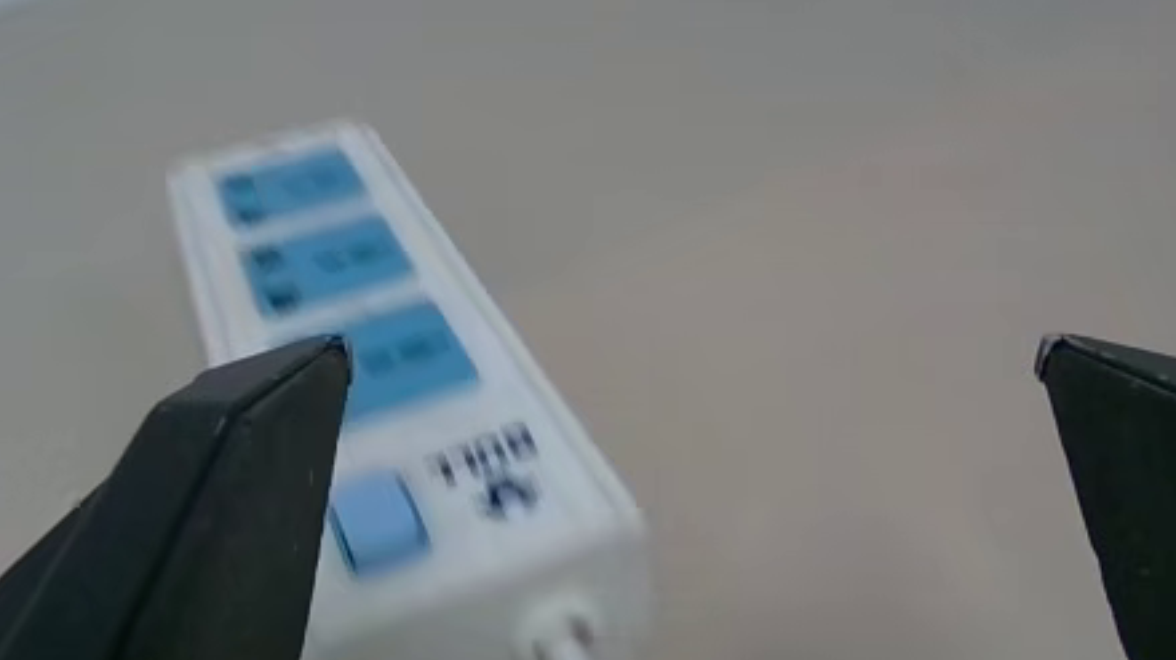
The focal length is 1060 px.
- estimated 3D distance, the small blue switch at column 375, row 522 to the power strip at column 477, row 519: 0.015 meters
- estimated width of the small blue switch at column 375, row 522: 0.012 meters
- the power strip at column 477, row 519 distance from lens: 0.161 meters
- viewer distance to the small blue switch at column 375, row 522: 0.158 meters
